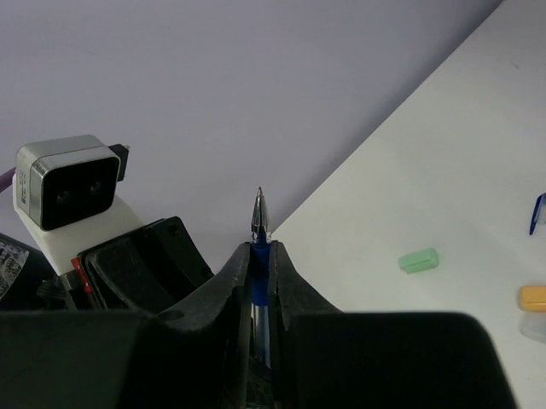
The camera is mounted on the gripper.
- Is point (13, 117) less than 100 centimetres away from where the picture was taken? Write 1 for yes and 0 for no.
- 1
- How far is point (386, 244) from me, looking through this camera?
- 47.3 centimetres.
- Estimate how far from the lens point (39, 57) is.
- 46.3 centimetres.
- Report the depth value at point (528, 285).
- 32.7 centimetres.
- is point (84, 117) further away than 90 centimetres from cam
Write 1 for yes and 0 for no.
- 0
